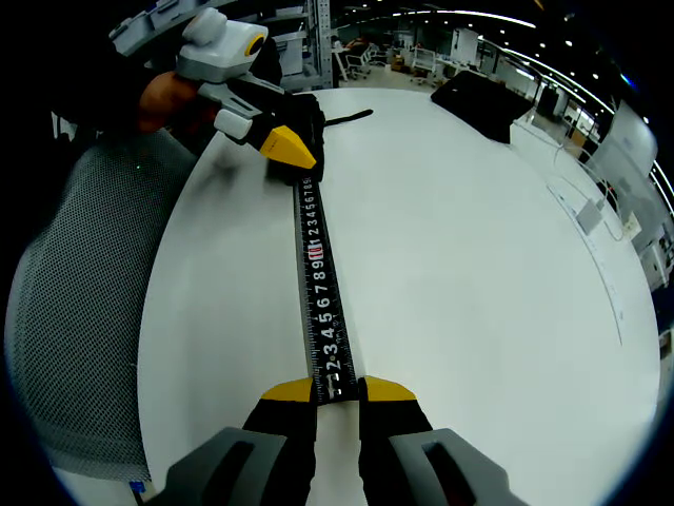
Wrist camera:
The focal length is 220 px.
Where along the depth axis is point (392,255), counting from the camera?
169 mm

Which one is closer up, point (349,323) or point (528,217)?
point (349,323)

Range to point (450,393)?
116 mm

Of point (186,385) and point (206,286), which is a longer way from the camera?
point (206,286)

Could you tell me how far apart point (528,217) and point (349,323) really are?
242 mm

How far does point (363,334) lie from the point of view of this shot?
140 mm

